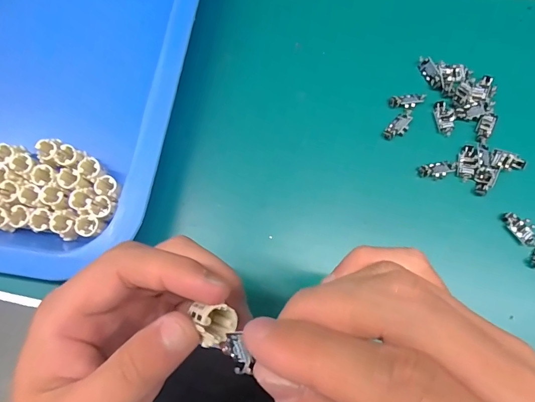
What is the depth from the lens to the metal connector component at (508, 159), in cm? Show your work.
Opposite edges: (491, 156), (526, 165)
Real size parallel to the image plane ≈ 2.5 cm
Apparent size = √((526 - 491)² + (165 - 156)²) = 36 px
Focal length ≈ 370 px
Depth = focal length · real size / apparent size = 370 · 2.5 / 36 = 25.7 cm
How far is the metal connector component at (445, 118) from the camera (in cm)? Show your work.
Opposite edges: (439, 100), (449, 135)
Real size parallel to the image plane ≈ 2.7 cm
Apparent size = √((449 - 439)² + (135 - 100)²) = 36 px
Depth = focal length · real size / apparent size = 370 · 2.7 / 36 = 27.8 cm
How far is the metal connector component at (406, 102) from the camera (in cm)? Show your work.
Opposite edges: (387, 103), (424, 100)
Real size parallel to the image plane ≈ 2.8 cm
Apparent size = √((424 - 387)² + (103 - 100)²) = 37 px
Depth = focal length · real size / apparent size = 370 · 2.8 / 37 = 28.0 cm
